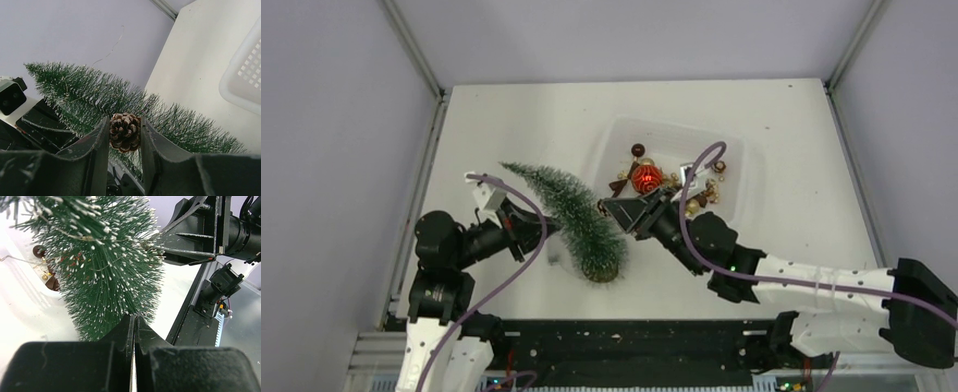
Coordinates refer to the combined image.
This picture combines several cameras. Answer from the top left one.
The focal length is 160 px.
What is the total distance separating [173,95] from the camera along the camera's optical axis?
1.751 ft

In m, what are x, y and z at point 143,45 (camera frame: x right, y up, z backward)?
(0.064, 0.261, -0.770)

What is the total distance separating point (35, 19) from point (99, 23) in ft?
0.788

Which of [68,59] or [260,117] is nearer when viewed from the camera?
[260,117]

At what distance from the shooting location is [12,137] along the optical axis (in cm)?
28.5

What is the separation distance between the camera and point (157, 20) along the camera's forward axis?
2.577ft

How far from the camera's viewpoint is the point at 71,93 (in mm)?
189

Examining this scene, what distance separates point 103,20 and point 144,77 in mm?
315

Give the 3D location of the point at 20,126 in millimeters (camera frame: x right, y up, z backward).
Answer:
(-164, -40, -237)

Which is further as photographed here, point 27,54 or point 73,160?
point 27,54

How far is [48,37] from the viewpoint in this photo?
59.9cm

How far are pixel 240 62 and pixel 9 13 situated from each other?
2.288ft

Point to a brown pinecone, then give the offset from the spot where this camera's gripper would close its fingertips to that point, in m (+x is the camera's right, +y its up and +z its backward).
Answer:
(125, 131), offset (-0.001, -0.008, 0.010)

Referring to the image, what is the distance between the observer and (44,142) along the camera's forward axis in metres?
0.244

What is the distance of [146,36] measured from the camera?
77.1 centimetres

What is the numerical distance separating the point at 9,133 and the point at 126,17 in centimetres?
64.6

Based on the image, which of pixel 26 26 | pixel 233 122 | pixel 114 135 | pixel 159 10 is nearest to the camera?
pixel 114 135

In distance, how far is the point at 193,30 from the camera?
59.3cm
